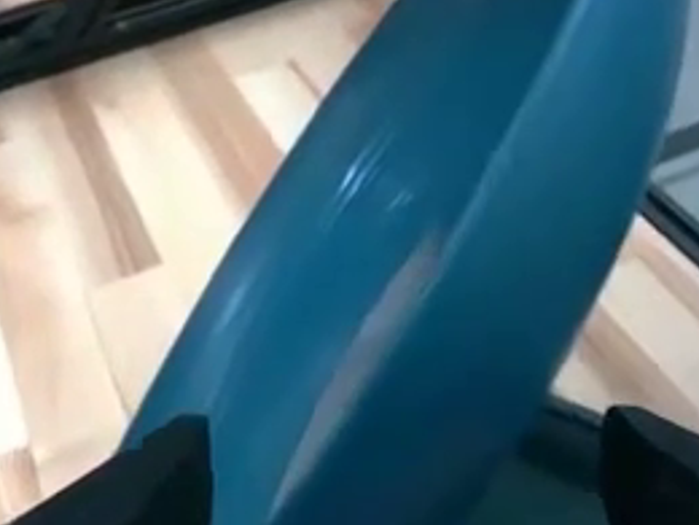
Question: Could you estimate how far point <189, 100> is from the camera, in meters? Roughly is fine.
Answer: 0.56

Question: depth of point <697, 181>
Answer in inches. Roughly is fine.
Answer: 68

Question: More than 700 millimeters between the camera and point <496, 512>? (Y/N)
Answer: N

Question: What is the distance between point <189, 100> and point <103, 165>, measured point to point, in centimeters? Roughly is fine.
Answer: 8

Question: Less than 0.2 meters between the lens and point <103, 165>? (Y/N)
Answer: N

